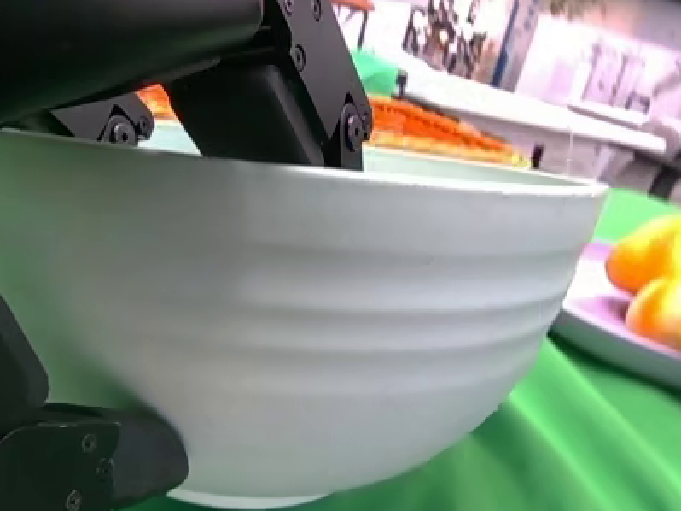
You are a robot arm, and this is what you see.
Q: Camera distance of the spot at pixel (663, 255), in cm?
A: I'd say 40.6 cm.
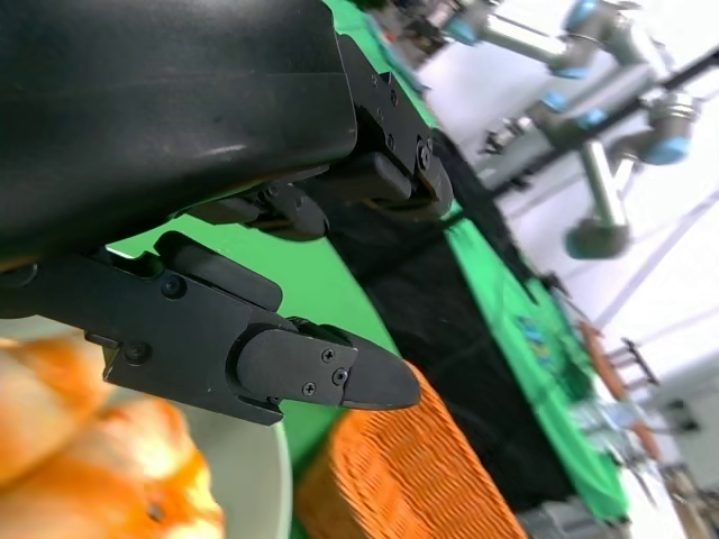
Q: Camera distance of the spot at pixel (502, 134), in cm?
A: I'd say 135.1 cm.
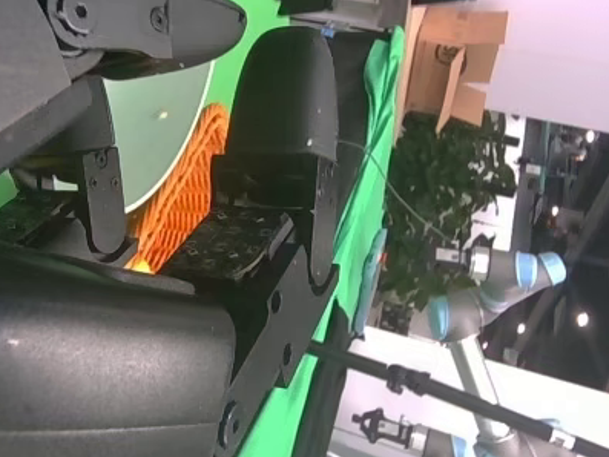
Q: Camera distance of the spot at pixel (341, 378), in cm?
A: I'd say 144.5 cm.
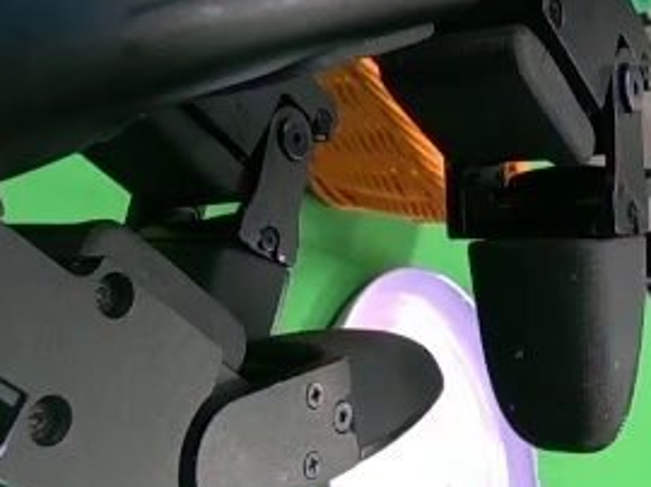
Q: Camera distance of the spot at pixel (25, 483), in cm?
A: I'd say 8.2 cm.
